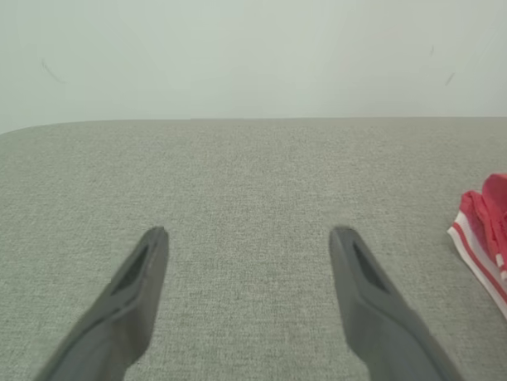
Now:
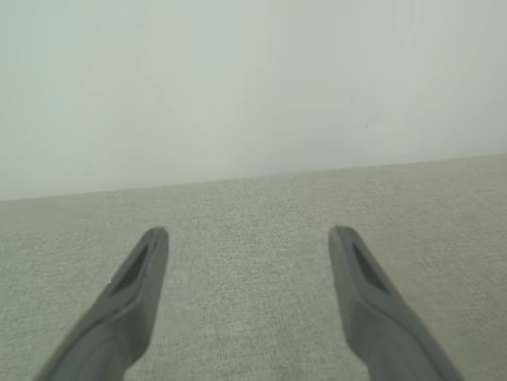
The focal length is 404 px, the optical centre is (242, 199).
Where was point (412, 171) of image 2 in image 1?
[474, 120]
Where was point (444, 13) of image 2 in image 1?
out of view
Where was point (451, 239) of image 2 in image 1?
[493, 162]
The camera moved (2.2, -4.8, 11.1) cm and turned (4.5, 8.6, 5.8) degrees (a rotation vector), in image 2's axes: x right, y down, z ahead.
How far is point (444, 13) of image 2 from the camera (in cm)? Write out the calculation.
In image 1: out of view, so can't triangulate
Estimated depth ~ 48.8 cm
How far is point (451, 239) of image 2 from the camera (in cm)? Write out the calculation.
In image 1: (493, 162)
Lens distortion: small
Without the rotation = (493, 162) rotated by (-4.5, -8.6, -5.8) degrees = (412, 175)
Disparity in y = 175 - 239 = -64 px
Pixels from centre = 175 - 199 = -24 px
Depth = (focal length * move down - pixels from centre * move ahead) / disparity = (404 * (-4.8) - (-24) * 11.1) / (-64) = (-1939.2 - (-266.4)) / (-64) = -1672.8 / (-64) = 26.1 cm
